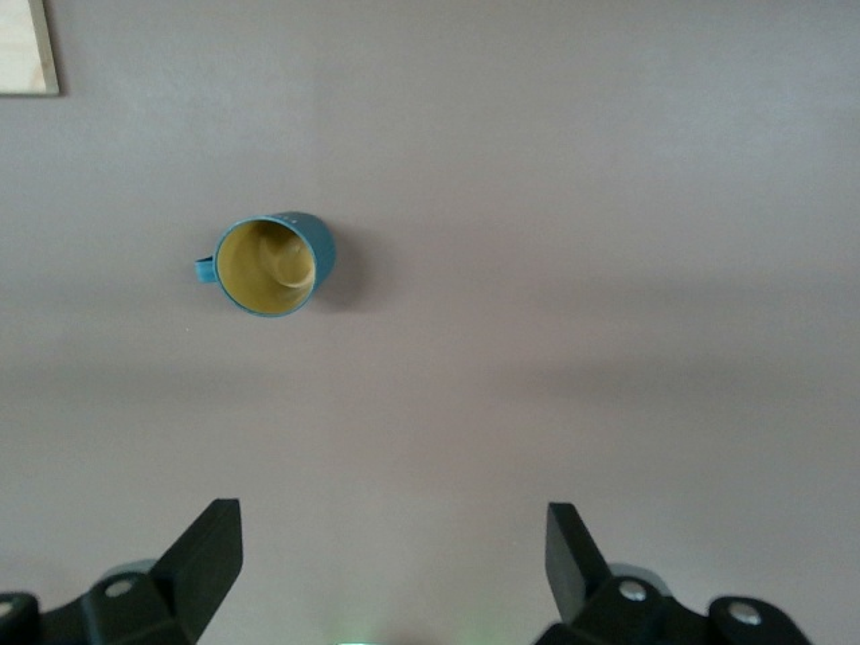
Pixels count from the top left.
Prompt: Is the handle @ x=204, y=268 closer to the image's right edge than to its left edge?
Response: No

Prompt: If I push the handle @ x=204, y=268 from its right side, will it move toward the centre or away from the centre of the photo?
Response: Away from the centre

